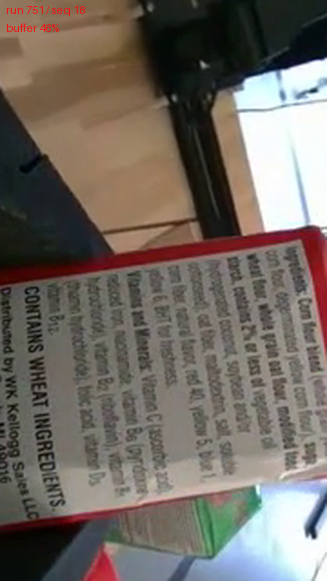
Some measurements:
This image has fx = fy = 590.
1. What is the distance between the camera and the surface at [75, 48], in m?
around 0.666 metres
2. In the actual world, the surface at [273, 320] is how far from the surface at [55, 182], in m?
around 0.036 metres
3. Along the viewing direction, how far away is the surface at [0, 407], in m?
around 0.083 metres
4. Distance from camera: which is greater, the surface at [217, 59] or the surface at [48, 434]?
the surface at [217, 59]
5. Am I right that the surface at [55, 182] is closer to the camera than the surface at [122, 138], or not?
yes
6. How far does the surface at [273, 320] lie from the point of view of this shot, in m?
around 0.086 metres
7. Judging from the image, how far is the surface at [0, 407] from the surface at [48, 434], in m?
around 0.008 metres
